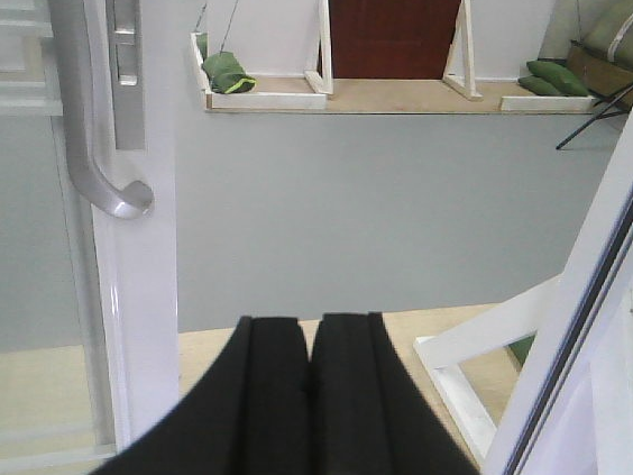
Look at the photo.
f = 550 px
Q1. Work out how far the spot at (329, 253) is from the camera's viewpoint.
A1. 1.81 m.

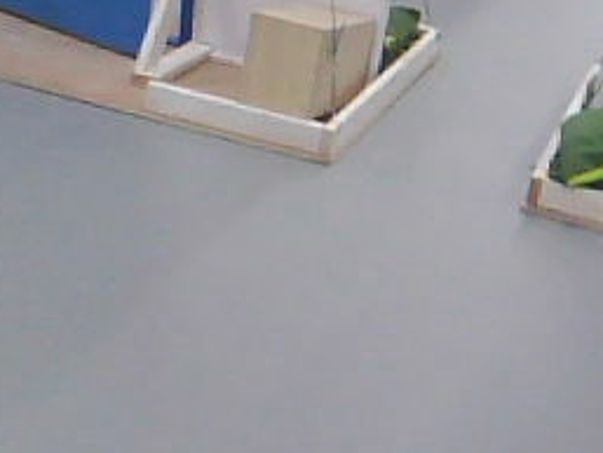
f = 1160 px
Q2. Work out how far the spot at (191, 350) is from the camera's viewpoint.
A2. 2.09 m.

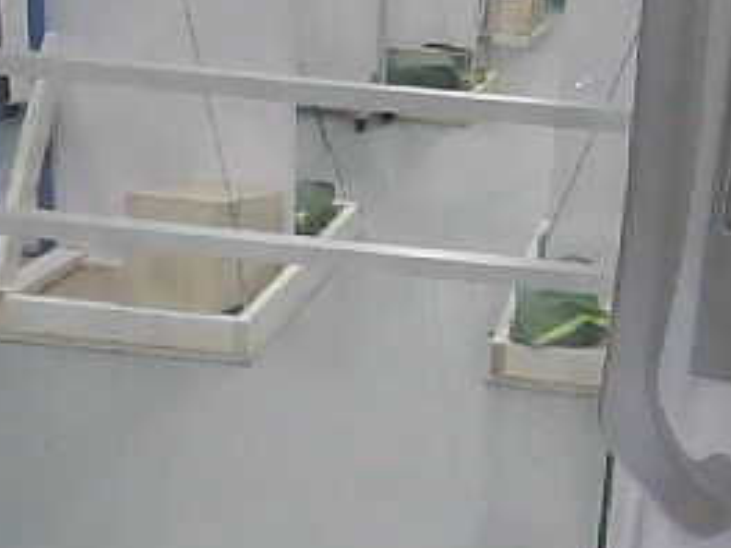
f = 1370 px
Q3. Work out how far the spot at (314, 26) is from the camera's viewpoint.
A3. 0.55 m.

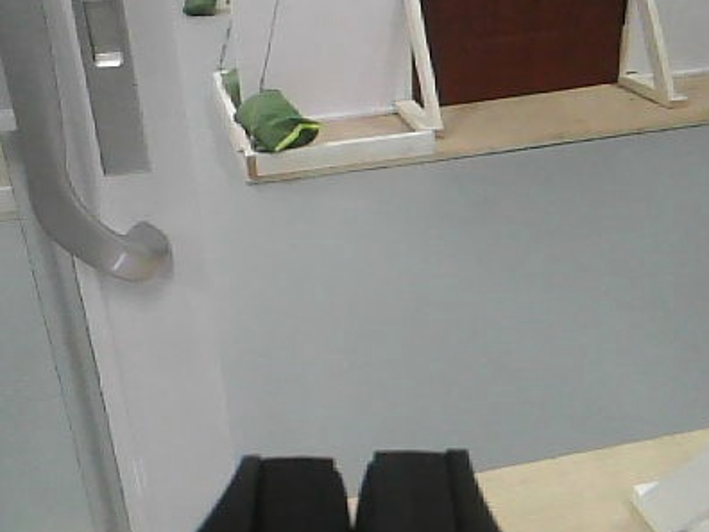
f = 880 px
Q4. Work out how far the spot at (59, 366) is from the camera's viewpoint.
A4. 0.55 m.

